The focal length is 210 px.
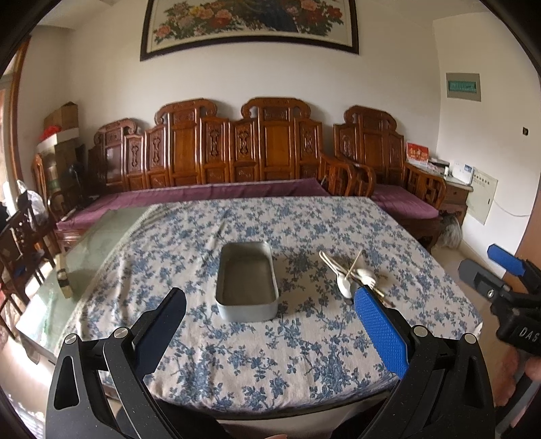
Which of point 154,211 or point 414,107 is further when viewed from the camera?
point 414,107

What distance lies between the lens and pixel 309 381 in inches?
10.64

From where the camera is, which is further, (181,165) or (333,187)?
(181,165)

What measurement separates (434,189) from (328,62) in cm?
128.5

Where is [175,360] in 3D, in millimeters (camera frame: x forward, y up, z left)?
(292, -234, 169)

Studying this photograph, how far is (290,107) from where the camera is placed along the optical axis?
135.5cm

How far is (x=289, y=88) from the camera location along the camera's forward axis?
4.323 feet

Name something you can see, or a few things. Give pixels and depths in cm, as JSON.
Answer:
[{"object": "blue floral cloth", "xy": [271, 355], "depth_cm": 31.8}, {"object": "empty grey metal tin", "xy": [246, 282], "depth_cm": 47.8}]

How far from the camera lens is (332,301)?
0.424m

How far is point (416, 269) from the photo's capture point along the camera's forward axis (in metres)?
0.495

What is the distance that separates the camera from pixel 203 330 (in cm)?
35.6

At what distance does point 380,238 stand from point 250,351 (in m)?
0.552

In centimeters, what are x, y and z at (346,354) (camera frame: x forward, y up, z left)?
(30.9, -22.5, -13.8)

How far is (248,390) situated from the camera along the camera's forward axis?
0.845ft

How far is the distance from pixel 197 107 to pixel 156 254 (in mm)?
1256

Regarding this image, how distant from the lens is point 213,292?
0.448 m

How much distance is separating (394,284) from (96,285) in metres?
0.810

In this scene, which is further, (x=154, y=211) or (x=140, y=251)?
(x=154, y=211)
